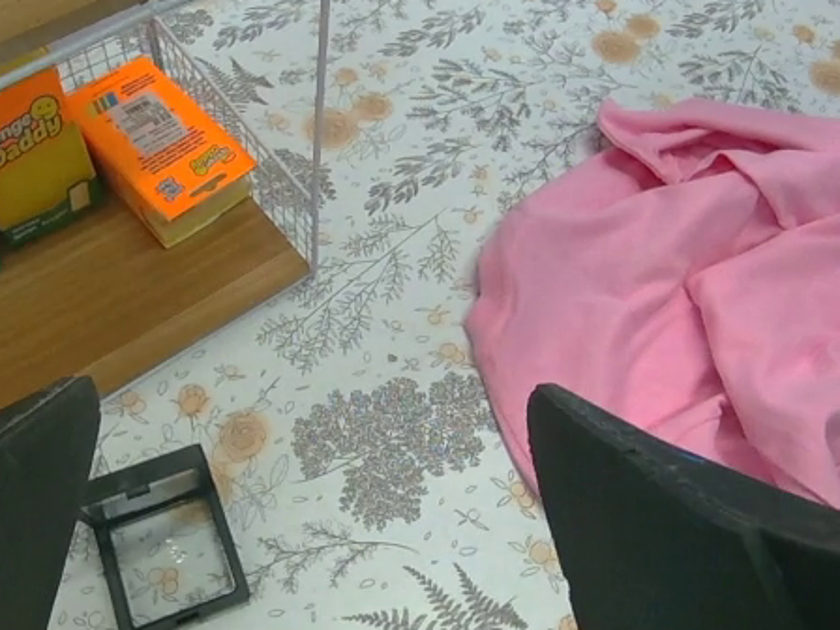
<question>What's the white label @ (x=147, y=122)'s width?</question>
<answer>1.3 inches</answer>
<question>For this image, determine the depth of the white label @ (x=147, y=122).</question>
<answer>18.8 inches</answer>
